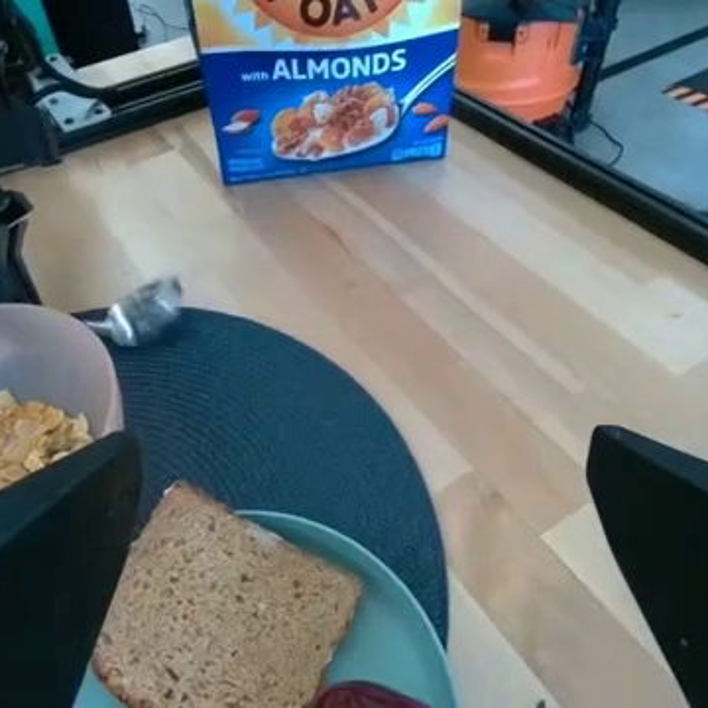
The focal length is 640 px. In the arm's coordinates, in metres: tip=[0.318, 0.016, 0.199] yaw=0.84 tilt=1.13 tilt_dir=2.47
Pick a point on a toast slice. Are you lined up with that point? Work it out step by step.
Toast slice: at (231, 616)
Spot straight below the gripper: below the image
Gap right in the image ≈ -0.064 m
Gap up in the image ≈ 0.046 m
Image right, in the arm's axes = (cos(yaw), sin(yaw)) = (cos(0.84), sin(0.84)) = (0.667, 0.745)
Image up, in the arm's axes = (-sin(yaw), cos(yaw)) = (-0.745, 0.667)
Move = gap right * image right + gap up * image up = -0.064 * (0.667, 0.745) + 0.046 * (-0.745, 0.667) = (-0.077, -0.017) m
Target = tip + move = (0.318, 0.016) + (-0.077, -0.017) = (0.241, -0.001) m
Distance to move = sqrt((-0.077)^2 + (-0.017)^2) = 0.079 m
Lined up (within 0.02 m)? 0.079 >= 0.02, so no
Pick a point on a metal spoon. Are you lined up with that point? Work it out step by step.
Metal spoon: at (142, 313)
Spot straight below the gripper: below the image
Gap right in the image ≈ -0.141 m
Gap up in the image ≈ 0.252 m
Image right, in the arm's axes = (cos(yaw), sin(yaw)) = (cos(0.84), sin(0.84)) = (0.667, 0.745)
Image up, in the arm's axes = (-sin(yaw), cos(yaw)) = (-0.745, 0.667)
Move = gap right * image right + gap up * image up = -0.141 * (0.667, 0.745) + 0.252 * (-0.745, 0.667) = (-0.282, 0.063) m
Target = tip + move = (0.318, 0.016) + (-0.282, 0.063) = (0.036, 0.079) m
Distance to move = sqrt((-0.282)^2 + 0.063^2) = 0.289 m
Lined up (within 0.02 m)? 0.289 >= 0.02, so no
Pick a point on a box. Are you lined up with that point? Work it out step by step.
Box: at (327, 69)
Spot straight below the gripper: below the image
Gap right in the image ≈ -0.006 m
Gap up in the image ≈ 0.426 m
Image right, in the arm's axes = (cos(yaw), sin(yaw)) = (cos(0.84), sin(0.84)) = (0.667, 0.745)
Image up, in the arm's axes = (-sin(yaw), cos(yaw)) = (-0.745, 0.667)
Move = gap right * image right + gap up * image up = -0.006 * (0.667, 0.745) + 0.426 * (-0.745, 0.667) = (-0.321, 0.280) m
Target = tip + move = (0.318, 0.016) + (-0.321, 0.280) = (-0.003, 0.296) m
Distance to move = sqrt((-0.321)^2 + 0.280^2) = 0.426 m
Lined up (within 0.02 m)? 0.426 >= 0.02, so no
